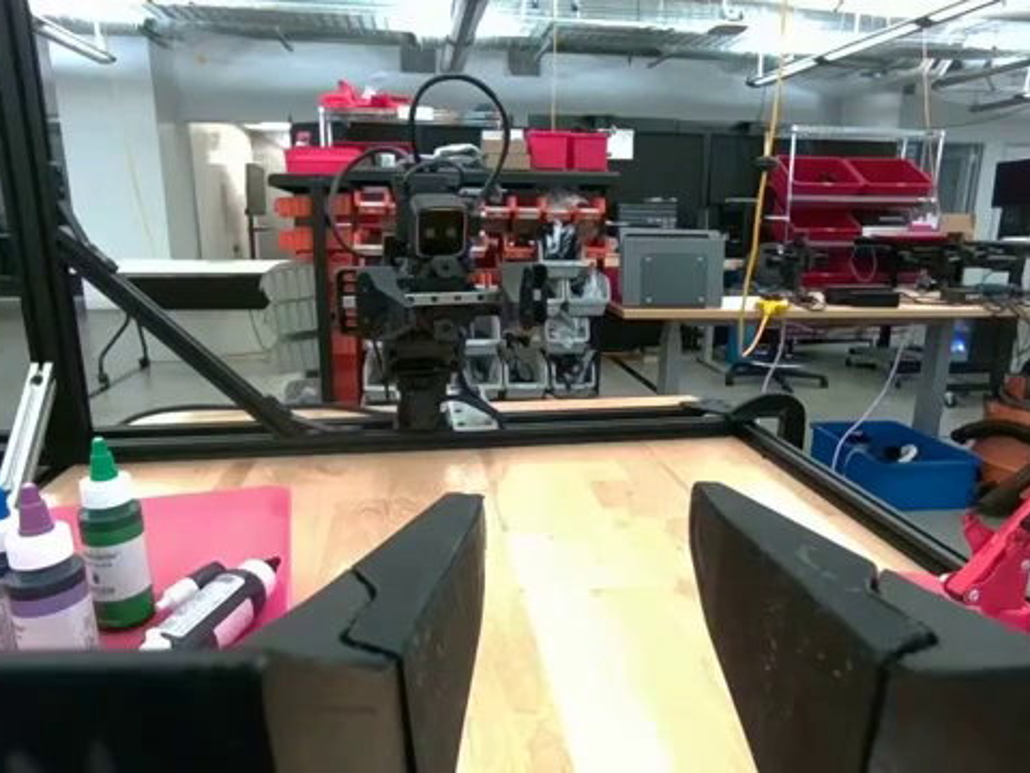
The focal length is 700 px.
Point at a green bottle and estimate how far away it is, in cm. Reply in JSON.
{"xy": [112, 512], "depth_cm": 40.9}
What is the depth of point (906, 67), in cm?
471.7
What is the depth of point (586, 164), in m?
2.265
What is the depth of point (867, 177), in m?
3.082
